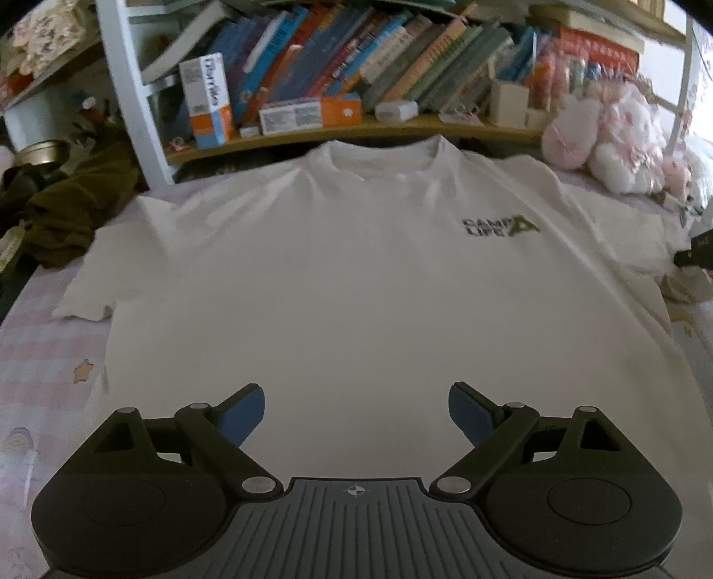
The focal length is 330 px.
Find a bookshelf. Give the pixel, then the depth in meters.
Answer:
(356, 129), 0.420 meters

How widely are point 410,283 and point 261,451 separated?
0.16 meters

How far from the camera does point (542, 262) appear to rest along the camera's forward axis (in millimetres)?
250

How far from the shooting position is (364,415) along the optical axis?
0.587 ft

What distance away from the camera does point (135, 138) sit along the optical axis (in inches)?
14.65

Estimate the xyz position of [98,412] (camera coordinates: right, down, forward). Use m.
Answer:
(-0.181, 0.075, 0.171)

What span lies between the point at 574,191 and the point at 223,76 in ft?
1.71

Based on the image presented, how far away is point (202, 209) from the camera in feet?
1.14

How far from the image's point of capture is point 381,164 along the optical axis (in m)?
0.39

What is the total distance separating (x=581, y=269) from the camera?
0.24m

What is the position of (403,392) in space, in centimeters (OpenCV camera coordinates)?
(2.7, 5.1, 18.8)

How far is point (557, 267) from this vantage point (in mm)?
245

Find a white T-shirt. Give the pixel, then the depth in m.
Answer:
(338, 285), 0.250 m

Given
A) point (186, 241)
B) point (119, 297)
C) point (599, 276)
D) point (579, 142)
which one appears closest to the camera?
point (599, 276)

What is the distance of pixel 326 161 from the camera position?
0.40 meters

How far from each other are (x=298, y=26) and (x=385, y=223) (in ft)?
1.16

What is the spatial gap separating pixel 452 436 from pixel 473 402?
0.07 meters

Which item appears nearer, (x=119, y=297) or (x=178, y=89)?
(x=119, y=297)
